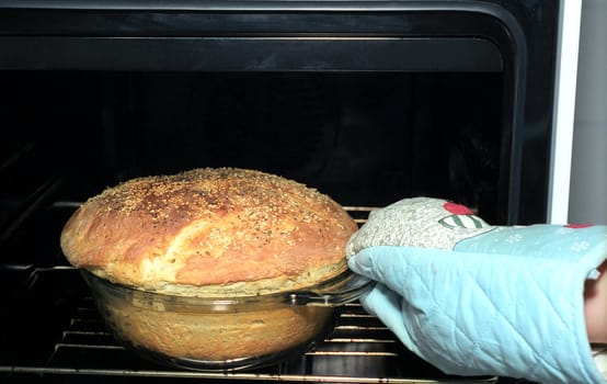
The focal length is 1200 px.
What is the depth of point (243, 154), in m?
1.249
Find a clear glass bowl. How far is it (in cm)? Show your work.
Pixel: (224, 323)
Edge pixels: (107, 325), (373, 285)
Size in pixels = sqrt((373 - 107)^2 + (325 - 285)^2) = 269 px
Real size: about 22.6 cm
Depth = focal length * real size / size in pixels = 1200 * 22.6 / 269 = 100.8 cm
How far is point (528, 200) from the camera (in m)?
0.965
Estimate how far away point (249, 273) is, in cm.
97.7
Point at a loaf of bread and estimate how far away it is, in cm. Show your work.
Pixel: (209, 234)
Edge pixels: (63, 234), (350, 234)
Size in pixels = 350 - 63 = 287 px
Real size: about 24.4 cm
Depth = focal length * real size / size in pixels = 1200 * 24.4 / 287 = 102.0 cm
